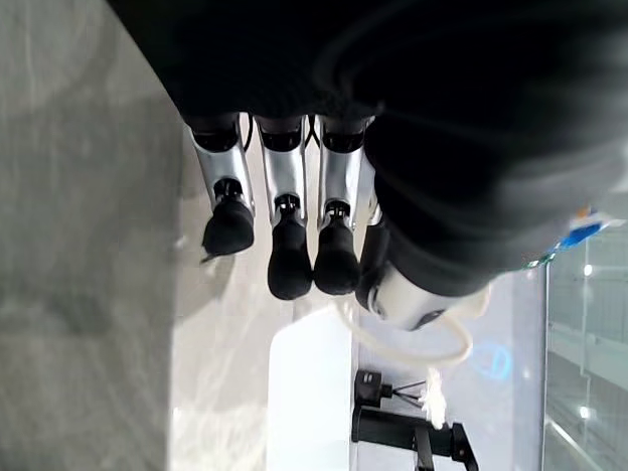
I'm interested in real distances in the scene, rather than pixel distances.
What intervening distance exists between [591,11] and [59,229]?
8.26 inches

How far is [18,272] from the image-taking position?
165mm

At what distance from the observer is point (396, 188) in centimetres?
7.0

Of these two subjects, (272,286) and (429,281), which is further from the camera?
(272,286)

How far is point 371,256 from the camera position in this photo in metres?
0.121

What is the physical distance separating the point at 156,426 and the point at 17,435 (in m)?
0.082

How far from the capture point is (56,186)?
0.545ft

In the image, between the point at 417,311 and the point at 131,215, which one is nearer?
the point at 417,311

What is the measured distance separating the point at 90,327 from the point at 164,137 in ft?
0.337

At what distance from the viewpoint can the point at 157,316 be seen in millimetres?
152

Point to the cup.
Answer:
(419, 297)

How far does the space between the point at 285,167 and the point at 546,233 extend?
0.098m

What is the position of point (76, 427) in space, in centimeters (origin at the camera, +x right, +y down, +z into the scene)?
(-12.1, 9.8, 15.6)

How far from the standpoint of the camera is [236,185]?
129mm

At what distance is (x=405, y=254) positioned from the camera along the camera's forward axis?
8.3 cm

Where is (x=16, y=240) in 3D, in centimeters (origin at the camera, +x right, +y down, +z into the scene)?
(-15.6, 0.3, 16.6)

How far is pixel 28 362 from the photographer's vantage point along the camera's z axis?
0.162 metres

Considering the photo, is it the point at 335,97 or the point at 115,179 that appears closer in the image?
the point at 335,97
